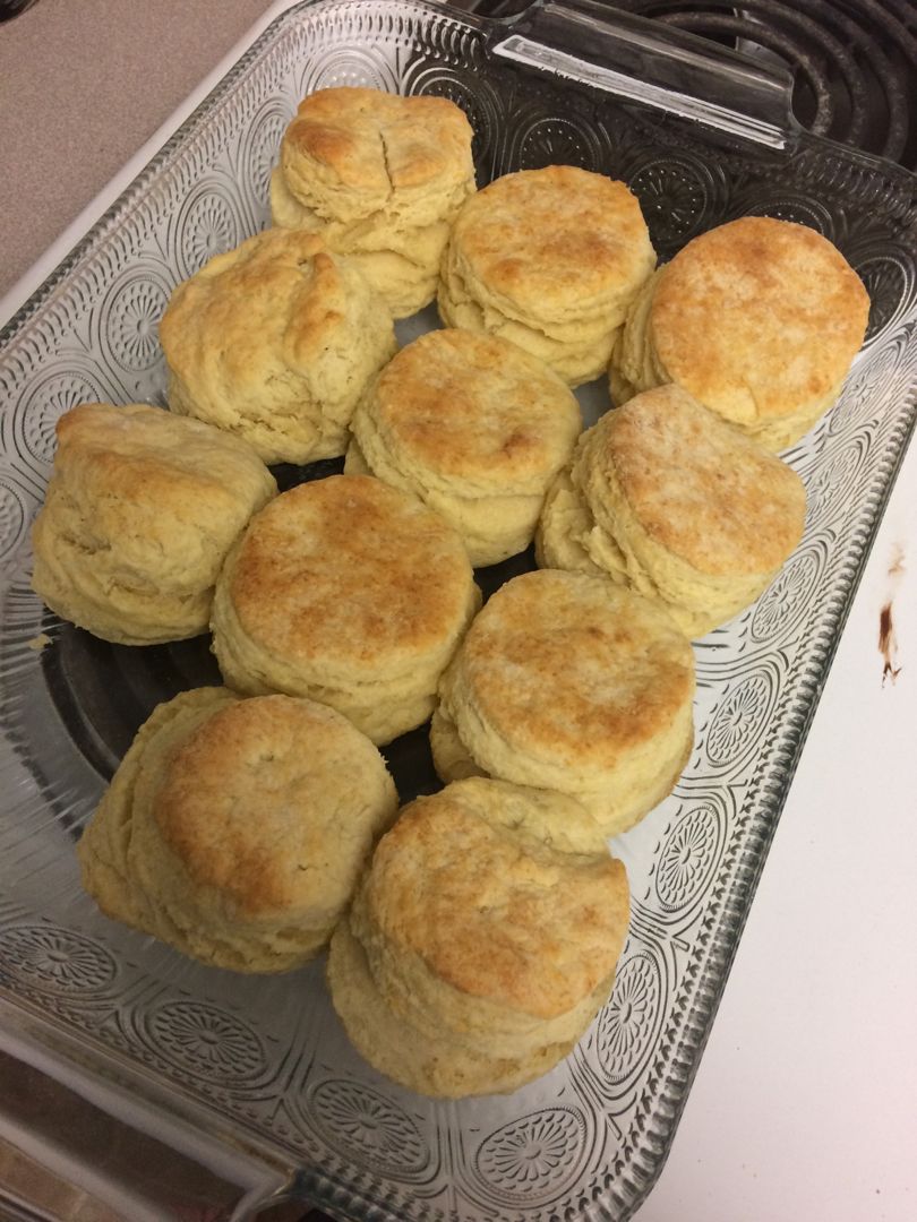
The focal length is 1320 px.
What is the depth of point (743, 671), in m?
0.367
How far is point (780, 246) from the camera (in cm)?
39.4
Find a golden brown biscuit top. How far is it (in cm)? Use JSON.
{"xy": [498, 901], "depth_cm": 29.6}
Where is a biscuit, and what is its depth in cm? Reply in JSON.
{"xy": [480, 938], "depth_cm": 28.8}
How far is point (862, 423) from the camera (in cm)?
40.1
